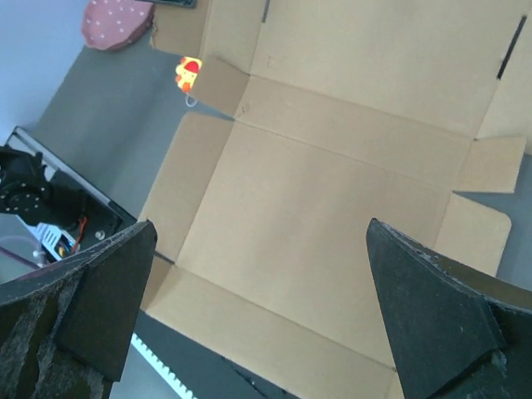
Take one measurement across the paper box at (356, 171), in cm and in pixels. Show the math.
Physical size: about 35.2 cm
Opposite edges: (165, 160), (514, 181)
Size in pixels = sqrt((514 - 165)^2 + (181 - 160)^2) = 350 px
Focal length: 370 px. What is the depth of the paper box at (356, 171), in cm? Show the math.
Depth = focal length * physical size / size in pixels = 370 * 35.2 / 350 = 37.2 cm
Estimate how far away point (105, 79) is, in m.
0.671
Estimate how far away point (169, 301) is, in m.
0.398
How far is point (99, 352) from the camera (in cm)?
9.9
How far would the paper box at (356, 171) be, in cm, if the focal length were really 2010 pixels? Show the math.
Depth = focal length * physical size / size in pixels = 2010 * 35.2 / 350 = 202.1 cm
